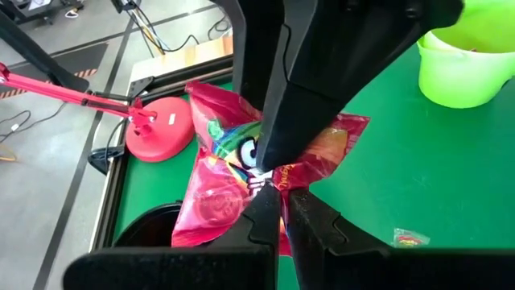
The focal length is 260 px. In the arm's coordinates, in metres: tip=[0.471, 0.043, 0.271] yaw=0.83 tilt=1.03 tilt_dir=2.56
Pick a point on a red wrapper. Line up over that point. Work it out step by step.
Red wrapper: pixel (221, 174)
Spot straight below the gripper: (283, 192)
Gap right in the picture: about -0.027 m
Gap up in the picture: about 0.010 m
Picture right, in the arm's axes = (cos(yaw), sin(yaw)) = (cos(0.83), sin(0.83)) = (0.675, 0.738)
Picture up, in the arm's axes = (-sin(yaw), cos(yaw)) = (-0.738, 0.675)
Move = gap right * picture right + gap up * picture up = -0.027 * (0.675, 0.738) + 0.010 * (-0.738, 0.675) = (-0.026, -0.013) m
New position = tip + move = (0.471, 0.043) + (-0.026, -0.013) = (0.445, 0.030) m
Distance to move = sqrt((-0.026)^2 + (-0.013)^2) = 0.029 m
Lined up already (within 0.02 m)? 0.029 >= 0.02, so no
